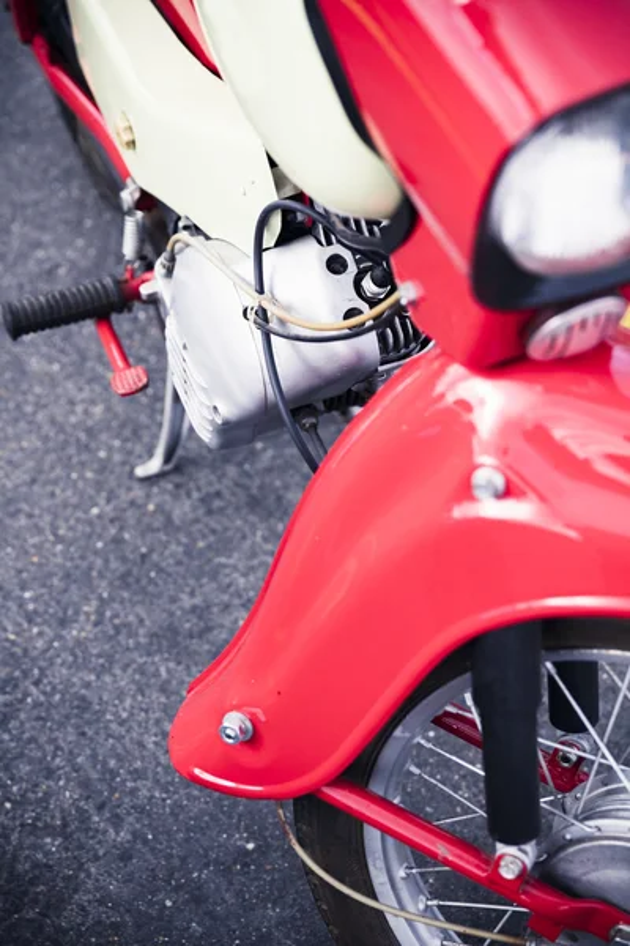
Prompt: Compare the depth of the kickstand located at <166, 435> and the chrome engine cover located at <237, 342>. Which is farther?
Response: That's the kickstand.

Prompt: How about the chrome engine cover located at <237, 342>, does it exceed 0.097 m across?
Response: Yes

Prompt: From where this photo was taken, how far away is the red lever located at <120, 363>? Give it in m.
Response: Its depth is about 2.20 m.

